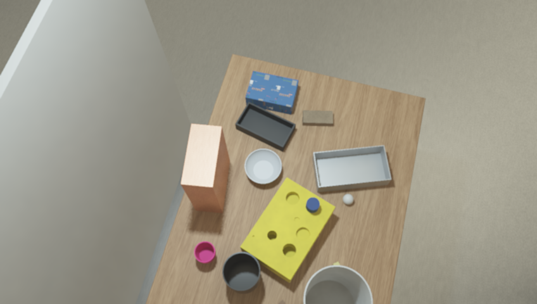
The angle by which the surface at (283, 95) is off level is 0°.
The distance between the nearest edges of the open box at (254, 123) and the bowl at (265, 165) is 2.3 centimeters.
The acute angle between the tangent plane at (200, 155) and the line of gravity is 90°.
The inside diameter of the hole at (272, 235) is 2.3 centimeters.
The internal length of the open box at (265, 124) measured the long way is 13.2 centimeters.
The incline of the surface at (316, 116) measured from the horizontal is 0°.
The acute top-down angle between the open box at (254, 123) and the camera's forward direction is 61°.
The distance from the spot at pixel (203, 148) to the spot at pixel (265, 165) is 24.8 centimeters.
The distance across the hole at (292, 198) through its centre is 3.3 centimeters.
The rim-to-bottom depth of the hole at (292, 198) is 1.8 centimeters.
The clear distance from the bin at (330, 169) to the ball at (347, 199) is 1.7 centimeters.
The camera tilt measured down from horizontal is 68°.
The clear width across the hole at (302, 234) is 3.2 centimeters.
